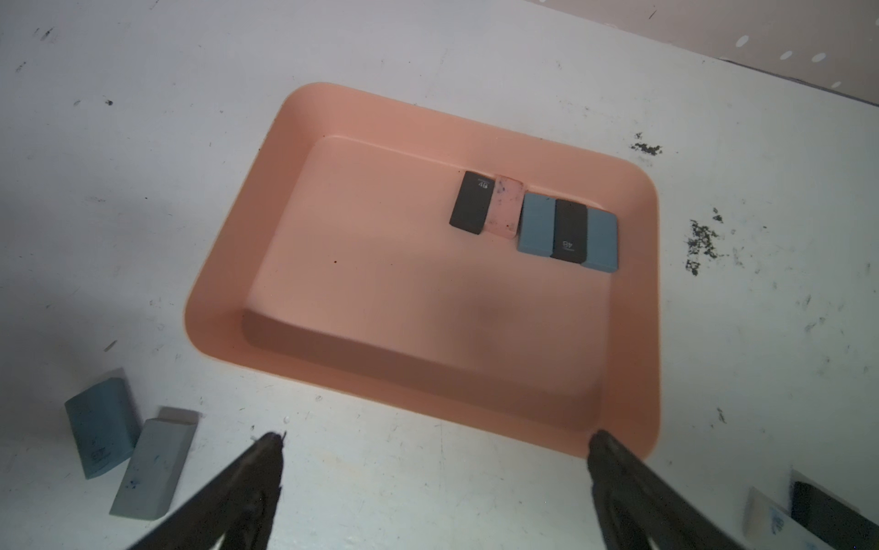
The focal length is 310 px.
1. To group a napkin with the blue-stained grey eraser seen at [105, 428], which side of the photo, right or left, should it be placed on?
left
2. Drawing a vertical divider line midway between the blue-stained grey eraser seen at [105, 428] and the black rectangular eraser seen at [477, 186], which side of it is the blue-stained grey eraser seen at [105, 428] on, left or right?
left
